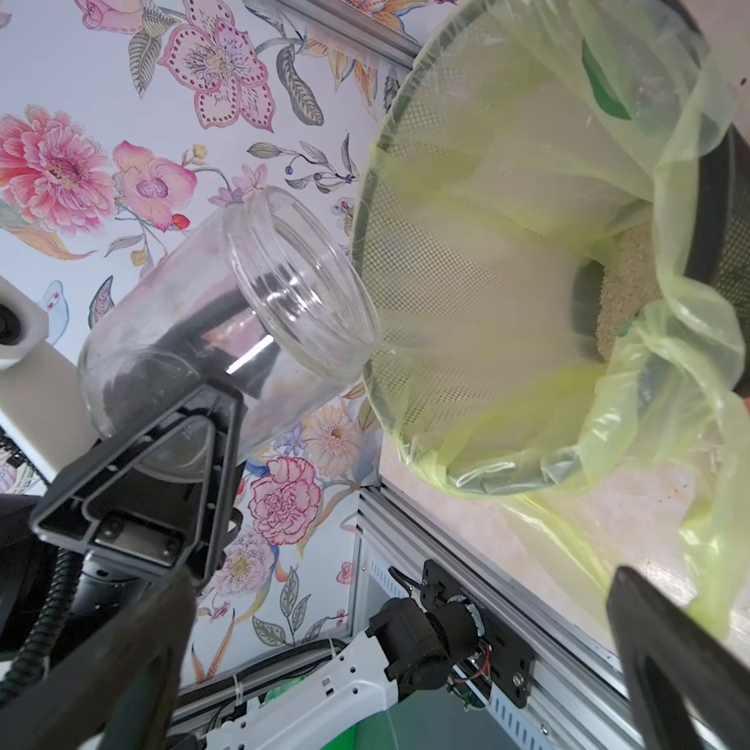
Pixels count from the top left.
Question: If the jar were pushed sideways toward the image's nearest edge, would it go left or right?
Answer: left

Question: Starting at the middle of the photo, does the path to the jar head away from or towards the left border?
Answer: towards

